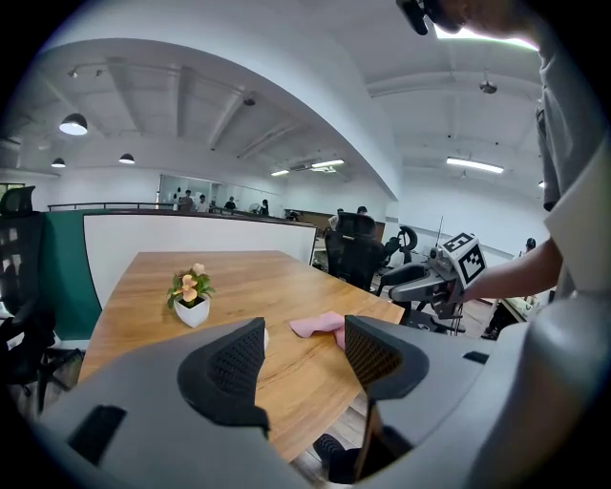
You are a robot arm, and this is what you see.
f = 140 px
line length the surface at [409, 248] to the surface at [434, 193] (m)	3.89
d(the surface at [206, 284], the surface at [407, 210]) (m)	4.71
the surface at [434, 193] depth (from camera) (m)	3.01
camera-to-surface at [304, 250] distance (m)	1.48
more distant of the surface at [273, 226] / the surface at [409, 248]	surface at [273, 226]
